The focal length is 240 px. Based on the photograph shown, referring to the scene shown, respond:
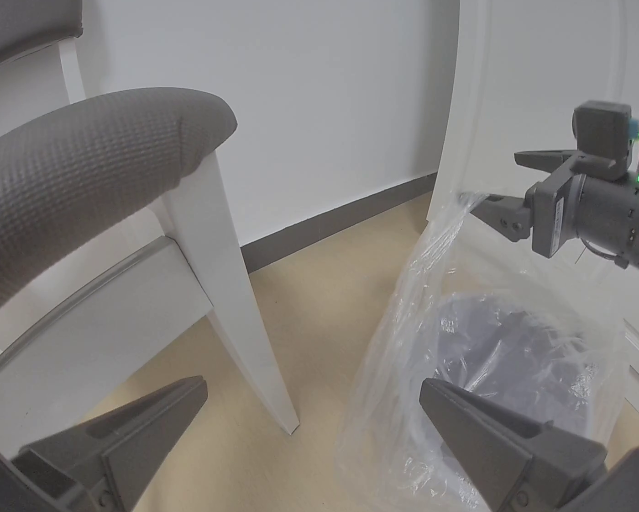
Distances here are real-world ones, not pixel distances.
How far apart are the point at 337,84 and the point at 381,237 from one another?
46.6 centimetres

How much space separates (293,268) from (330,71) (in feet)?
1.672

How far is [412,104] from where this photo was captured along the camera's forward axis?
2.270ft

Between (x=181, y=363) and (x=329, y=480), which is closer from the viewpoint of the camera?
(x=329, y=480)

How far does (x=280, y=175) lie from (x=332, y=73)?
0.915 feet

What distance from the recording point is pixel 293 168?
1.844 feet

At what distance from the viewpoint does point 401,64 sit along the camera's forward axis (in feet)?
1.885

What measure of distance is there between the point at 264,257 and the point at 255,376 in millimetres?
495

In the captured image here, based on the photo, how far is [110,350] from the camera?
0.068 m

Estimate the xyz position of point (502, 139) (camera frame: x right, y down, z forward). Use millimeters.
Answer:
(398, -256, 409)

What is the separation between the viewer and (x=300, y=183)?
23.55 inches

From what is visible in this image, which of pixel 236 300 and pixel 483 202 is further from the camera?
pixel 483 202

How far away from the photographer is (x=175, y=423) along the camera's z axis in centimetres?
6.4

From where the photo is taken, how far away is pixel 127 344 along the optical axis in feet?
0.245

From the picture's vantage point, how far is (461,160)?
1.683ft

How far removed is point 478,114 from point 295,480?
0.782 meters

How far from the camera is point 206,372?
16.15 inches

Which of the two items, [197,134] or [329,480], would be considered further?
[329,480]

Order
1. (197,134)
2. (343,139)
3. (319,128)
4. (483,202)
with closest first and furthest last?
(197,134), (483,202), (319,128), (343,139)

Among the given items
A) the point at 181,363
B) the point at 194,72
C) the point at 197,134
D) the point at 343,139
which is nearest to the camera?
the point at 197,134

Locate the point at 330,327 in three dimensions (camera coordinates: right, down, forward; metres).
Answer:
(0.025, 0.155, 0.501)

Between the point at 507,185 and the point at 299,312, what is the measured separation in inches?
22.19

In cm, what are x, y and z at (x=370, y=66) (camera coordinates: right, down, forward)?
(13.8, -50.3, 52.5)
